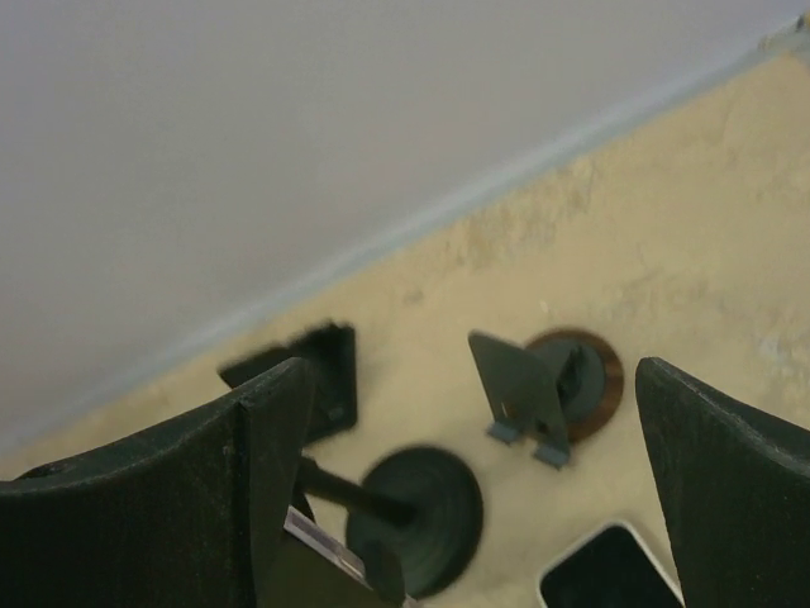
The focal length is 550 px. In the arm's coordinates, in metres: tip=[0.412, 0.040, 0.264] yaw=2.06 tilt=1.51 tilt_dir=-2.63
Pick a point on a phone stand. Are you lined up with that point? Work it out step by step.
Phone stand: pixel (522, 399)
Spot straight below the gripper: (660, 550)
Offset right in the image: about -0.065 m
Offset up in the image: about 0.092 m
Image right, in the arm's axes = (cos(yaw), sin(yaw)) = (cos(2.06), sin(2.06)) = (-0.470, 0.883)
Image up, in the arm's axes = (-sin(yaw), cos(yaw)) = (-0.883, -0.470)
Move = offset right * image right + offset up * image up = -0.065 * (-0.470, 0.883) + 0.092 * (-0.883, -0.470) = (-0.051, -0.101) m
Target = tip + move = (0.412, 0.040) + (-0.051, -0.101) = (0.361, -0.061) m
Distance to move = sqrt((-0.051)^2 + (-0.101)^2) = 0.113 m
Lined up (within 0.02 m)? 0.113 >= 0.02, so no
